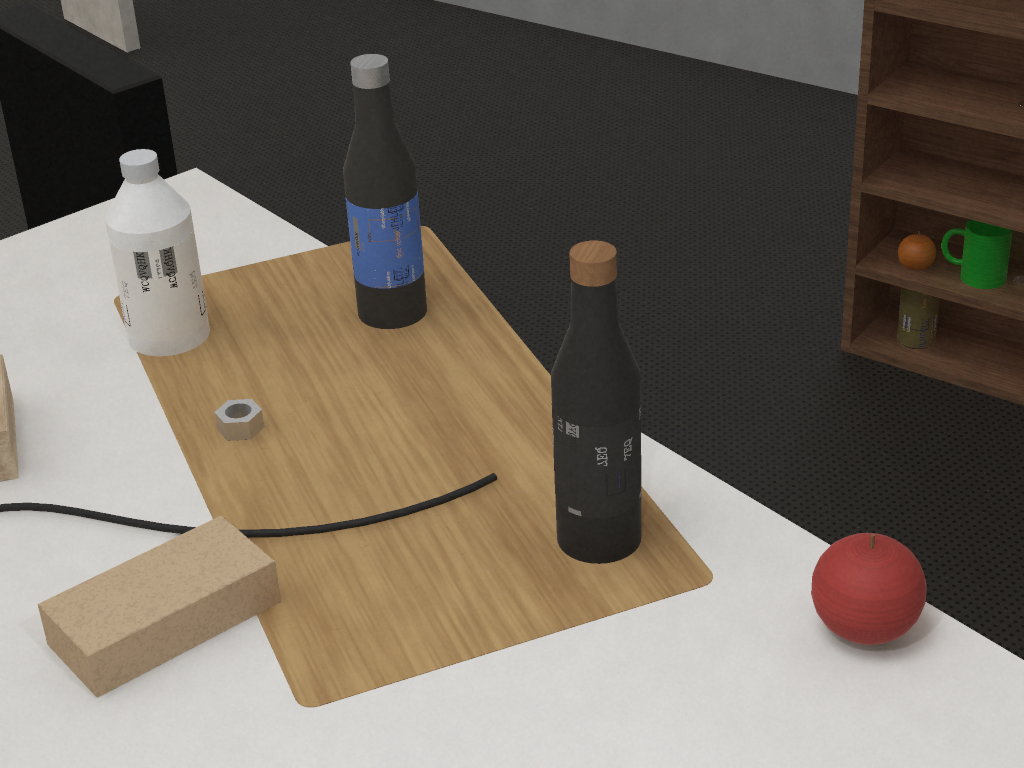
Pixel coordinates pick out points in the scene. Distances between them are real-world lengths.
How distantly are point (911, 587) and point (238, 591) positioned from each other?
0.440 m

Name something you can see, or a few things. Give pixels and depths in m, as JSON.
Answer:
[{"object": "nut", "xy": [239, 419], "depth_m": 1.380}, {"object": "box", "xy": [159, 604], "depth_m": 1.166}]

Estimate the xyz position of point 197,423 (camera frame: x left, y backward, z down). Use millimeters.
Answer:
(249, -1408, 31)

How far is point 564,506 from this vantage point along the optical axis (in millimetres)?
1227

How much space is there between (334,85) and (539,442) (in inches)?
117.27

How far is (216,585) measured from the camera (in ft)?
3.871

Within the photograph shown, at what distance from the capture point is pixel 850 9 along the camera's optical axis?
12.955 feet

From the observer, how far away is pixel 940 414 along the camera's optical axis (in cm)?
296.5

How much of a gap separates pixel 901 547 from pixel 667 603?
0.163 metres

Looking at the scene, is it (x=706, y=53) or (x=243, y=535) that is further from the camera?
(x=706, y=53)

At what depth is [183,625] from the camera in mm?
1170

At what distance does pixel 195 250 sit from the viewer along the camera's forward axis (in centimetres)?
147.6

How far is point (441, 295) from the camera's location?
156.0 centimetres

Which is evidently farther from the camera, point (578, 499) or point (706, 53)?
point (706, 53)

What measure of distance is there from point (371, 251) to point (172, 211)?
0.541 feet

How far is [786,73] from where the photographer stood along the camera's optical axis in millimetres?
4125

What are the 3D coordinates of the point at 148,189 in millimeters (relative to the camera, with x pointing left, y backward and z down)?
(292, -1433, -156)

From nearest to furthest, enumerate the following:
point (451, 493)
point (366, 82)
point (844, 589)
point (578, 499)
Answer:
point (844, 589) < point (578, 499) < point (451, 493) < point (366, 82)
